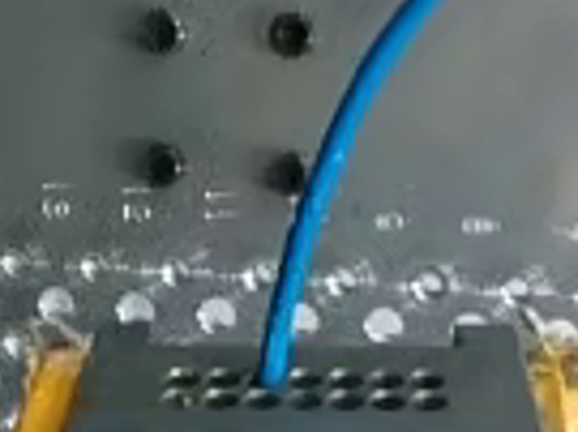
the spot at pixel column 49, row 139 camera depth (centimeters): 30.8
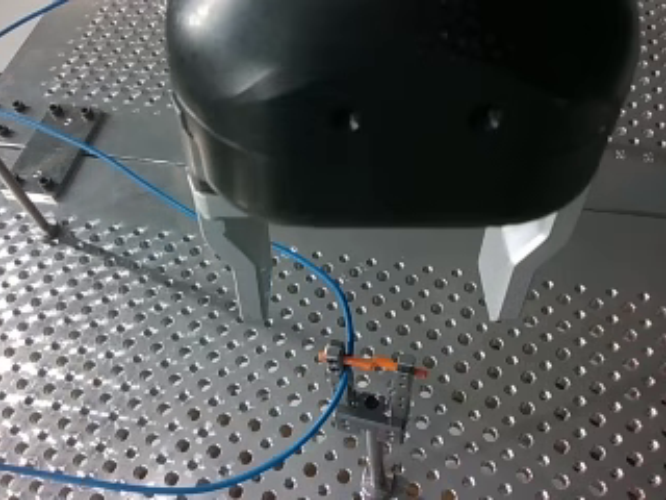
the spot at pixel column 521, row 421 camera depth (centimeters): 37.3
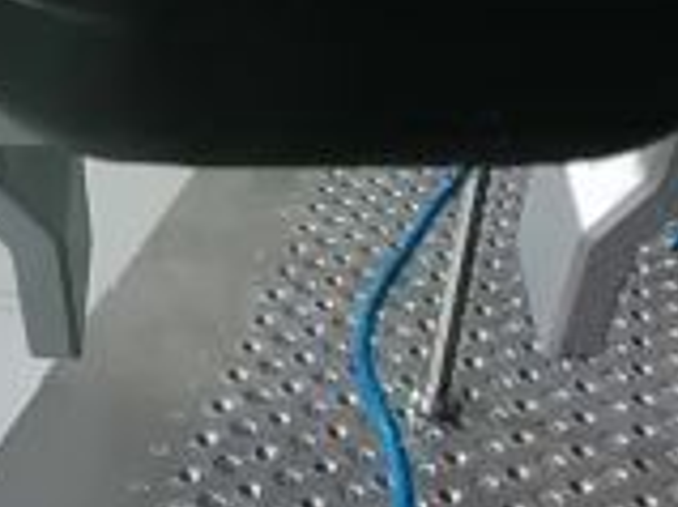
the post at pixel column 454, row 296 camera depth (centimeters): 43.6
